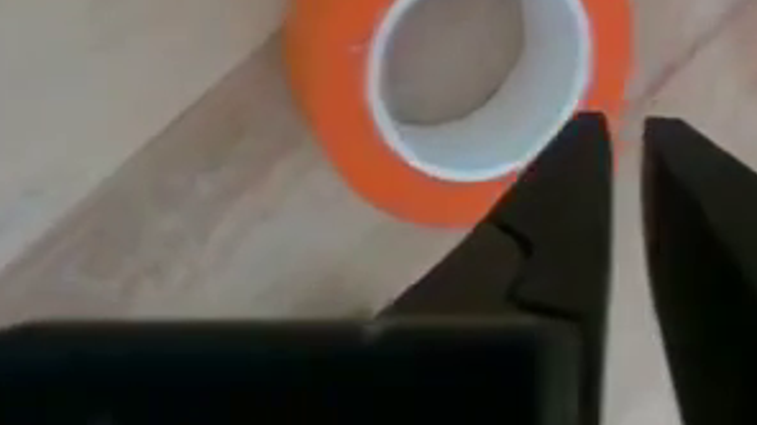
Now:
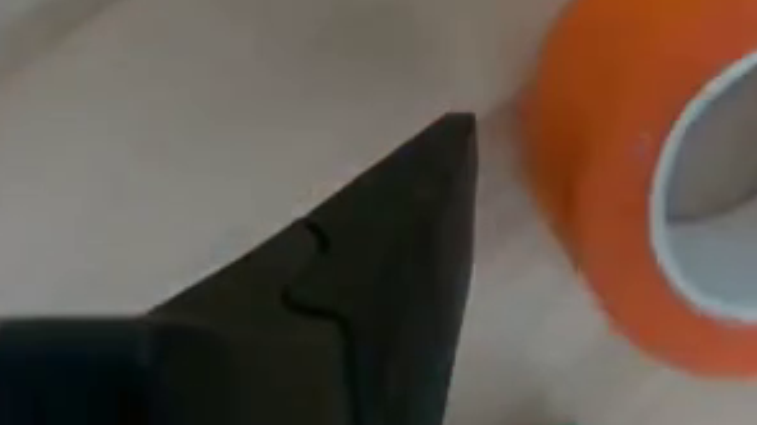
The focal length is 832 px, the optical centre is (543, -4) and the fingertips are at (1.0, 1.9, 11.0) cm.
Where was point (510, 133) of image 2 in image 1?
[277, 67]
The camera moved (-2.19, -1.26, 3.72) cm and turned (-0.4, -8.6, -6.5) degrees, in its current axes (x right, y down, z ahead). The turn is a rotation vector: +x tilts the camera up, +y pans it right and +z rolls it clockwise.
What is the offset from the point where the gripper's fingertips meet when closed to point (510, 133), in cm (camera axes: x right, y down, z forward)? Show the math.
In image 1: (277, 67)
Lens distortion: small
Corrected for the turn = (277, 67) rotated by (0.4, 8.6, 6.5) degrees = (403, 36)
Parallax in x = 403 - 510 = -107 px
Pixels from centre = 403 - 543 = -140 px
Depth = (focal length * move right - pixels from centre * move ahead) / parallax = (832 * (-2.19) - (-140) * 3.72) / (-107) = (-1822.08 - (-520.8)) / (-107) = -1301.28 / (-107) = 12.2 cm
Right of the camera = (x - centre x) * depth / focal length = (510 - 543) * 12.2 / 832 = -0.5 cm
Down from the camera = (y - centre y) * depth / focal length = (133 - (-4)) * 12.2 / 832 = 2.0 cm
Offset = (right, down, depth) - fingertips = (-0.5, 2.0, 12.2) - (1.0, 1.9, 11.0) = (-1.5, 0.1, 1.2) cm
Is that point where the fingertips would close? maybe
